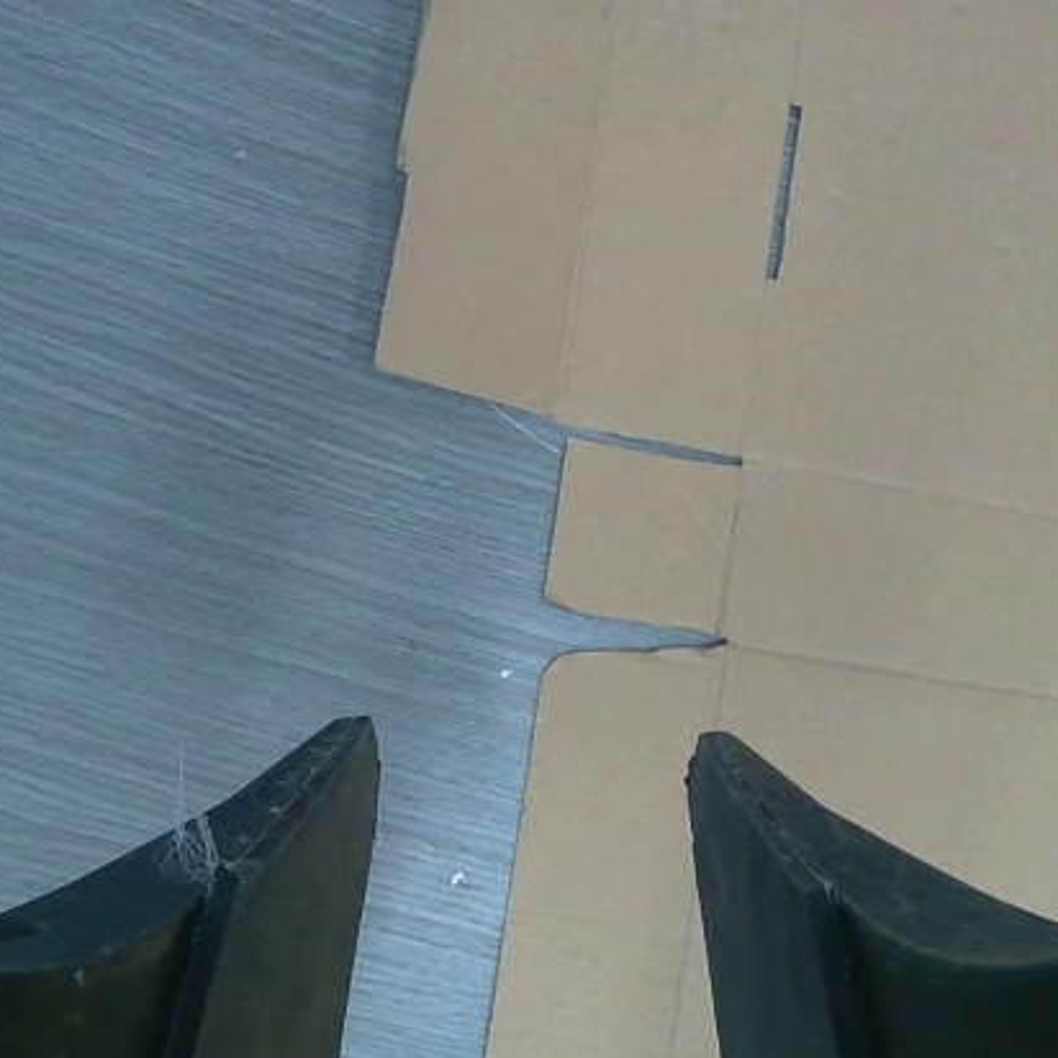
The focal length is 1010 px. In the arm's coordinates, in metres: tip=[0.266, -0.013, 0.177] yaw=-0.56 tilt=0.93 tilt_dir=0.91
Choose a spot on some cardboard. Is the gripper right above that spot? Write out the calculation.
Cardboard: at (989, 270)
Spot straight below the gripper: (454, 697)
Gap right in the image ≈ 0.179 m
Gap up in the image ≈ 0.146 m
Image right, in the arm's axes = (cos(yaw), sin(yaw)) = (cos(-0.56), sin(-0.56)) = (0.847, -0.531)
Image up, in the arm's axes = (-sin(yaw), cos(yaw)) = (0.531, 0.847)
Move = gap right × image right + gap up × image up = 0.179 × (0.847, -0.531) + 0.146 × (0.531, 0.847) = (0.229, 0.029) m
Goal = tip + move = (0.266, -0.013) + (0.229, 0.029) = (0.495, 0.016) m
Length of the move = √(0.229² + 0.029²) = 0.231 m
Lined up (within 0.02 m)? 0.231 ≥ 0.02, so no
